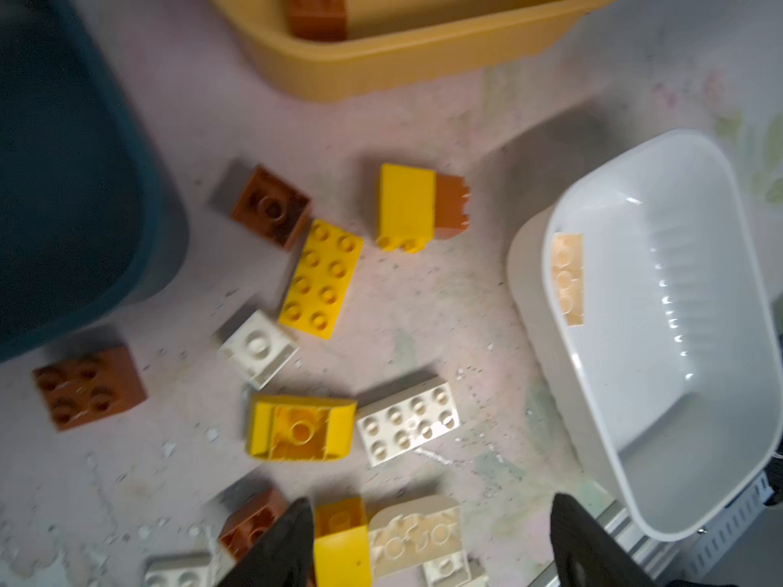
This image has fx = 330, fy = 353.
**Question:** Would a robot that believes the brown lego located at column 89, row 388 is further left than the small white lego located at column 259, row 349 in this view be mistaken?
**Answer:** no

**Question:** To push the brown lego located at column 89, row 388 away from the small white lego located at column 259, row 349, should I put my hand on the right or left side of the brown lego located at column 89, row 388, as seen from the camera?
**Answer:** right

